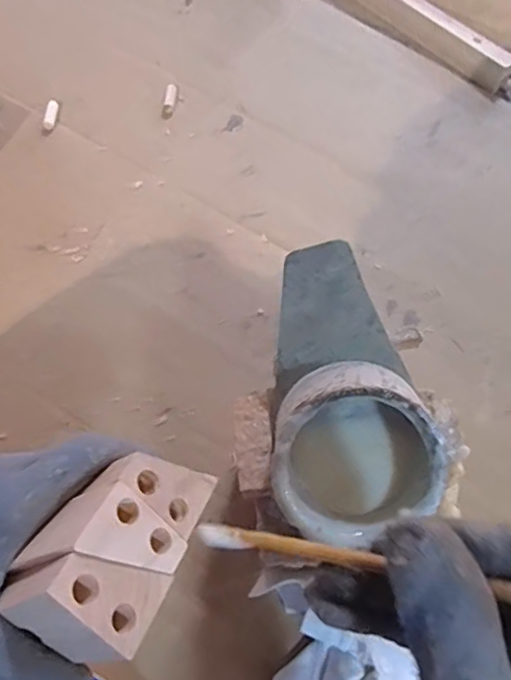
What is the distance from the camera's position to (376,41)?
2.083ft

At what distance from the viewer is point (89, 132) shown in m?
0.590

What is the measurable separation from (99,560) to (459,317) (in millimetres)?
401

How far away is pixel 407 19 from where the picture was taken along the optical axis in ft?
2.094

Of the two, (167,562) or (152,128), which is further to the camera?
(152,128)

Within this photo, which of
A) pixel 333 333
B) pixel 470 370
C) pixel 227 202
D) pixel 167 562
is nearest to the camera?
pixel 167 562

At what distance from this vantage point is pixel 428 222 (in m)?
0.552

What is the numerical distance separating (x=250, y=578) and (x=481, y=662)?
0.304m

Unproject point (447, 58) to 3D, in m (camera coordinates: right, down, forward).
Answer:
(0.198, -0.290, 0.621)

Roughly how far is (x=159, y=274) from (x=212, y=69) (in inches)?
9.42

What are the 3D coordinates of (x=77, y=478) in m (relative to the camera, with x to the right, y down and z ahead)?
(-0.074, 0.058, 0.245)

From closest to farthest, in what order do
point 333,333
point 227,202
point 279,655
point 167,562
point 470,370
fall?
point 167,562
point 333,333
point 279,655
point 470,370
point 227,202

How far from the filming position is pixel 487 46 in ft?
1.984

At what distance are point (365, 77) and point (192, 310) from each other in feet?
1.015

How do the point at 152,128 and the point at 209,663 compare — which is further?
the point at 152,128

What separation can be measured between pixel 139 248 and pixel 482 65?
15.33 inches

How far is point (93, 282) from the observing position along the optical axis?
52.6 cm

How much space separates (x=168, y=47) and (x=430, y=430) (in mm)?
522

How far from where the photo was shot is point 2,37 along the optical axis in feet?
2.047

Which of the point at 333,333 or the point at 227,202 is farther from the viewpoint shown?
the point at 227,202

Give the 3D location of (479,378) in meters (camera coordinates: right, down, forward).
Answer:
(0.189, 0.033, 0.501)

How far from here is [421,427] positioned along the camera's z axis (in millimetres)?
284

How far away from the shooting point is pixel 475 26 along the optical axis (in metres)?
0.641
